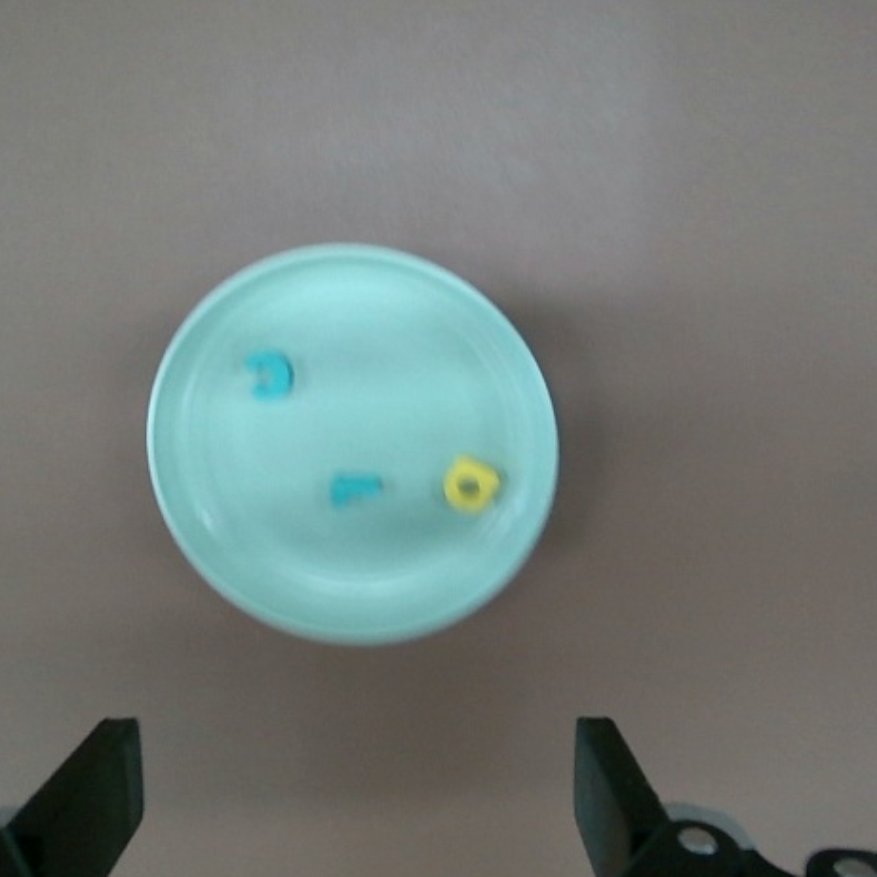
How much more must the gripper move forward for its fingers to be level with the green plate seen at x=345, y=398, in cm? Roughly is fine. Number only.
21

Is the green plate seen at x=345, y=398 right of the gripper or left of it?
left

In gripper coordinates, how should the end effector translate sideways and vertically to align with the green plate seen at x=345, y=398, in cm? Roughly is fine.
2 left, 7 up

